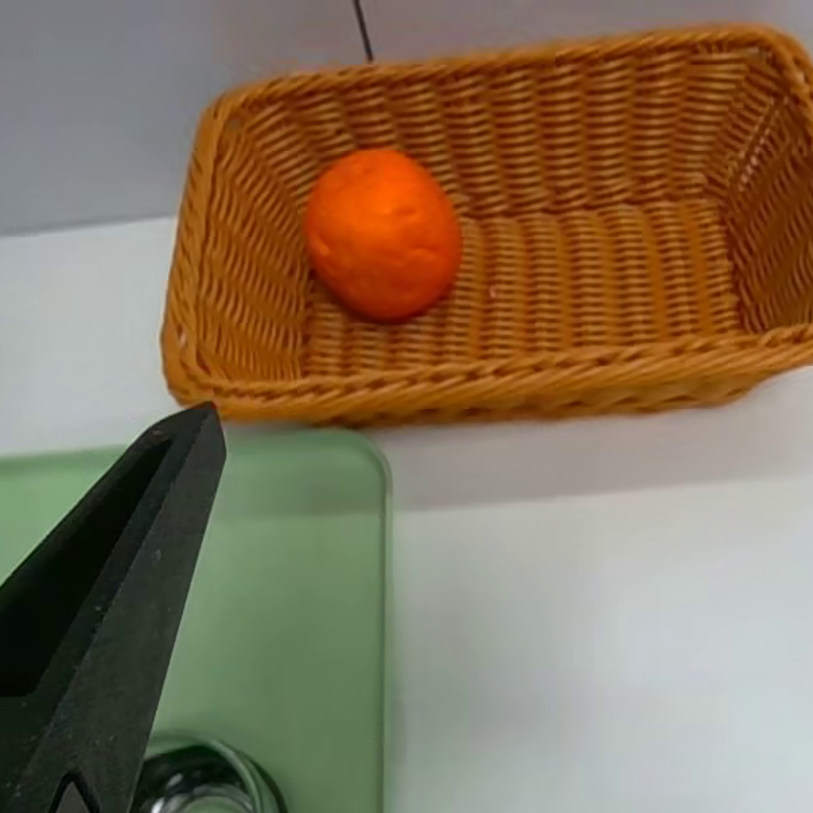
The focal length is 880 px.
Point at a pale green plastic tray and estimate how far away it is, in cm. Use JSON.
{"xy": [275, 683], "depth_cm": 38.5}
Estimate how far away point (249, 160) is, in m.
0.439
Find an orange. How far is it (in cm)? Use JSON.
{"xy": [382, 232], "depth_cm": 39.0}
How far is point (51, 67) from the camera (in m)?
0.429
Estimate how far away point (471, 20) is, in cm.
41.6
